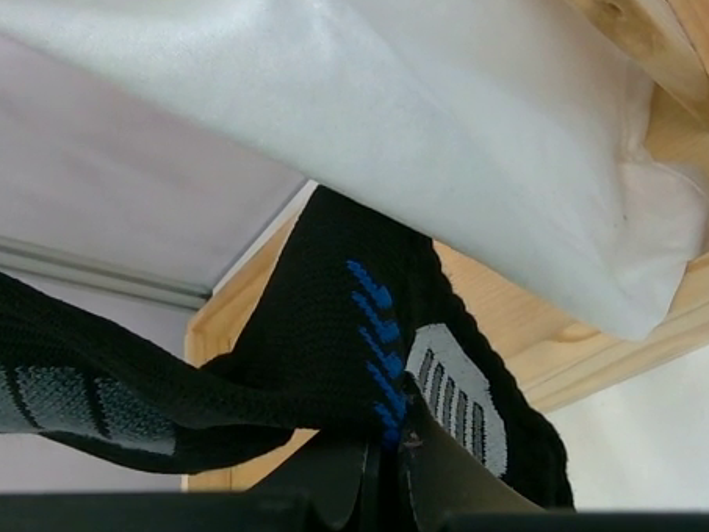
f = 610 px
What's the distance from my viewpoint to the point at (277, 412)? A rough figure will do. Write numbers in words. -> Ten centimetres.
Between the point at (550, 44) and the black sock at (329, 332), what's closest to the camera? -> The black sock at (329, 332).
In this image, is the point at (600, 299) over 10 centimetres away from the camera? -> Yes.
